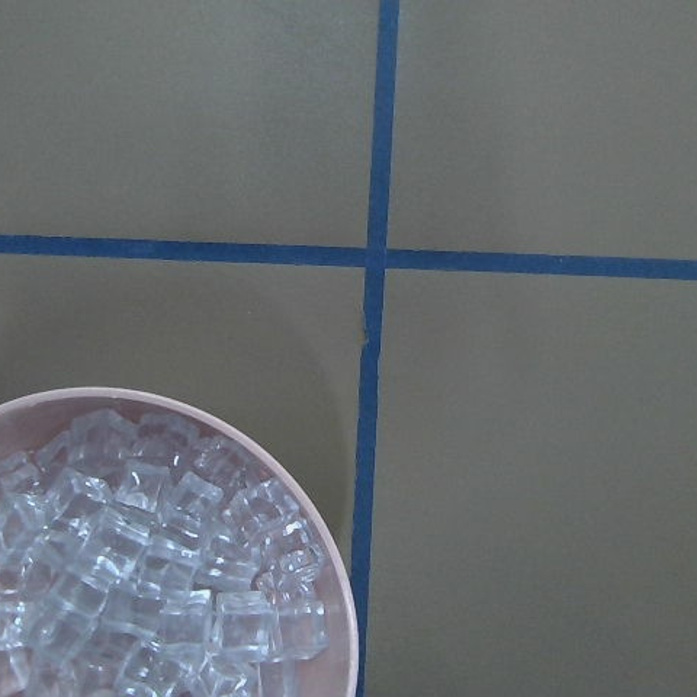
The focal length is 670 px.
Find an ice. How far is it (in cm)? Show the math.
Position in the image: (246, 616)
Endpoints: (238, 659), (248, 592)
Size in the image = √((248 − 238)² + (659 − 592)²) = 68 px
Real size ≈ 2.8 cm
Depth = focal length × real size / size in the image = 670 × 2.8 / 68 = 27.6 cm
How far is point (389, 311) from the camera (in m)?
0.35
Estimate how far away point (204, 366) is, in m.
0.35
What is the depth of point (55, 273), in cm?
35.4
